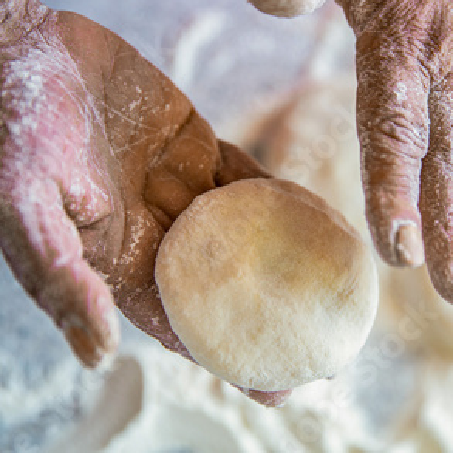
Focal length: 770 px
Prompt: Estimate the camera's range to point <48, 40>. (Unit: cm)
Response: It's about 24.9 cm away.

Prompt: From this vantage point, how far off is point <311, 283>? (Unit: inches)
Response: It's about 9.8 in away.

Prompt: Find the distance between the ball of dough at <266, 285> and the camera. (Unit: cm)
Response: The depth is 24.8 cm.

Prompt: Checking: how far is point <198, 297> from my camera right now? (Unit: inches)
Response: The depth is 9.6 in.

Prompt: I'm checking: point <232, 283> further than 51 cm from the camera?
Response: No.

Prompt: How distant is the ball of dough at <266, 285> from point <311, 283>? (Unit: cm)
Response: It's about 1.4 cm.

